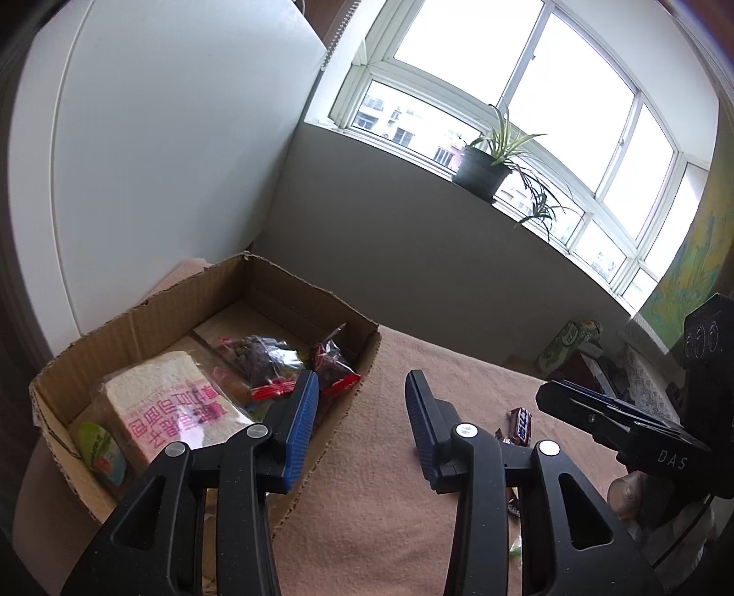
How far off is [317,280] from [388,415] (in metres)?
0.601

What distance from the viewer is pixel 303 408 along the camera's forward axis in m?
0.089

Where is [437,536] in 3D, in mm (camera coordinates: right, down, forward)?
(63, 192, 169)

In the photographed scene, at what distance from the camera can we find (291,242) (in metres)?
0.755

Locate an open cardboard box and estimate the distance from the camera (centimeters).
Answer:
(184, 293), 21.0 centimeters

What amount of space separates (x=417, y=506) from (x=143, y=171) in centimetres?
38.1

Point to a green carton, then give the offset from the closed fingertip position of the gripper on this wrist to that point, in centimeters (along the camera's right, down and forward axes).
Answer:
(567, 344), offset (77.7, 11.4, 72.4)

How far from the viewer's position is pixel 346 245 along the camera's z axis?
754 mm

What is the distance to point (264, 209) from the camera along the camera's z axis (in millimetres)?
660

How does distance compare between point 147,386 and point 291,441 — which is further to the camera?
point 147,386

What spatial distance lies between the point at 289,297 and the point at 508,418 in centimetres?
31.9

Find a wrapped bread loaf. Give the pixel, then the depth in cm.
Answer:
(170, 399), 14.6 cm

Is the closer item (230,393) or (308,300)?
(230,393)

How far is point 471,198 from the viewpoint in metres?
0.670

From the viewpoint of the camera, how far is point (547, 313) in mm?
862

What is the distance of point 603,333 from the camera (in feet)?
2.942

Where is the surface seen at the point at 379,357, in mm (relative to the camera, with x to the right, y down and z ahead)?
(21, 62, 323)

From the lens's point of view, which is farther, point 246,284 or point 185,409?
point 246,284

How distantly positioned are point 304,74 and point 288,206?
352 millimetres

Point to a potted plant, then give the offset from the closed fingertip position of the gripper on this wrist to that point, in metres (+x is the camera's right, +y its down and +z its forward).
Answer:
(482, 172), offset (0.318, -0.384, 0.507)

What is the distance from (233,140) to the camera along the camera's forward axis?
0.326 metres
